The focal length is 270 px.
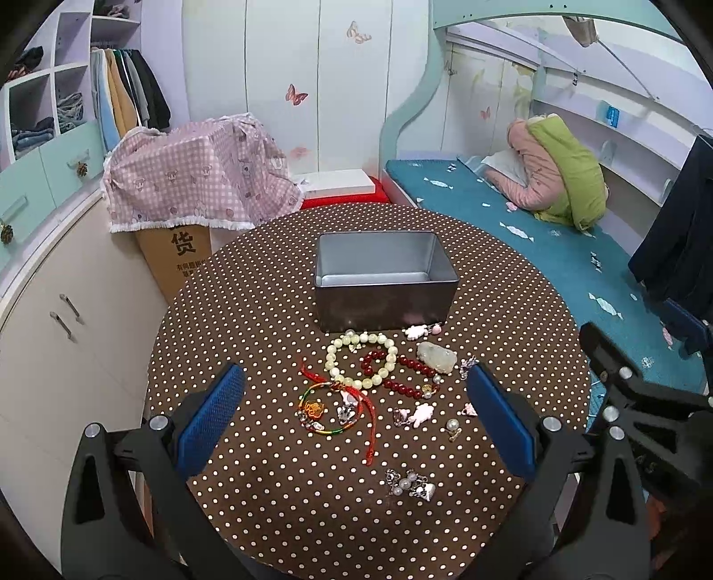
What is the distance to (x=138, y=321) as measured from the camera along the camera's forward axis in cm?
85.4

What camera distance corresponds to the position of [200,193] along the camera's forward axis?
0.782 metres

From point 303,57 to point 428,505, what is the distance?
1.687 meters

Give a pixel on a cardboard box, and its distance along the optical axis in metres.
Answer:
[178, 258], 0.948 metres

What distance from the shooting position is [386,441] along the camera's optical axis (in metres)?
0.206

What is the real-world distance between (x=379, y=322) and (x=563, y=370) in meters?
0.232

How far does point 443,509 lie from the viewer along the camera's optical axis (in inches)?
6.13

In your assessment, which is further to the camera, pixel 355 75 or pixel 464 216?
pixel 355 75

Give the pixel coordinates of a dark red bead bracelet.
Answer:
(403, 379)

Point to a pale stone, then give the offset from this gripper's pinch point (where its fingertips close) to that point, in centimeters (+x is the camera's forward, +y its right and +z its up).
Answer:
(437, 355), offset (12.8, 8.2, -3.3)

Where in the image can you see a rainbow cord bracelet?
(322, 410)

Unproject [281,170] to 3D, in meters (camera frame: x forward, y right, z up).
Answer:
(1.252, -0.371, 0.593)

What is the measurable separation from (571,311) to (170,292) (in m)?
1.584

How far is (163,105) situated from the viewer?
2.883 feet

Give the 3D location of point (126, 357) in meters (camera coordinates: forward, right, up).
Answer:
(0.742, -0.871, -0.262)

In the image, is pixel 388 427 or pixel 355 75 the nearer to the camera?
pixel 388 427

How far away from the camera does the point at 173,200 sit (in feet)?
2.562

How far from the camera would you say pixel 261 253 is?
0.401m

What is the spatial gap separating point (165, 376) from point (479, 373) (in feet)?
0.987

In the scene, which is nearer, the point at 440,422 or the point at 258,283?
the point at 440,422

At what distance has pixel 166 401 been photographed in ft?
0.707

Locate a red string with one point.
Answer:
(373, 425)
